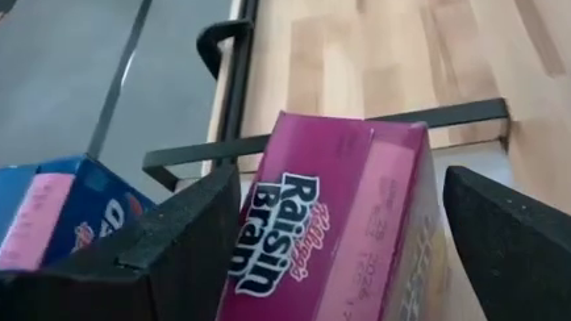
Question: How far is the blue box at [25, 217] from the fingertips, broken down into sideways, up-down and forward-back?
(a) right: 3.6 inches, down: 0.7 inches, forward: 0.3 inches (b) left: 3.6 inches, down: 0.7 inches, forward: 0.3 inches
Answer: (b) left: 3.6 inches, down: 0.7 inches, forward: 0.3 inches

